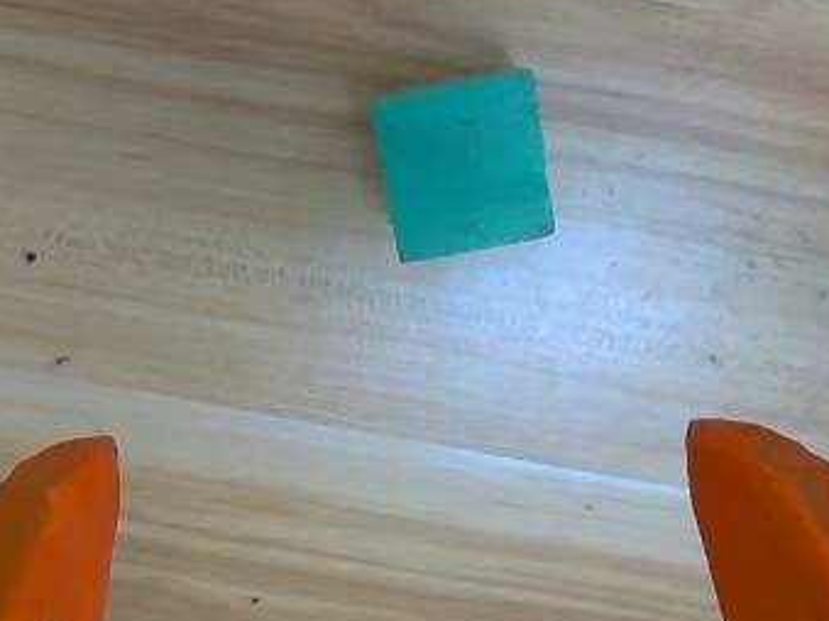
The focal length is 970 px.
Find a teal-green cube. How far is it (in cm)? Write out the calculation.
Pixel: (463, 157)
Edges: (451, 83), (480, 247)
Size in the image = √((480 - 451)² + (247 - 83)²) = 167 px
Actual size ≈ 4.1 cm
Depth = focal length · actual size / size in the image = 970 · 4.1 / 167 = 23.8 cm
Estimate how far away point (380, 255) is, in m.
0.290
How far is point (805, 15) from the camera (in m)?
0.259
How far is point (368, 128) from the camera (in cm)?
27.7
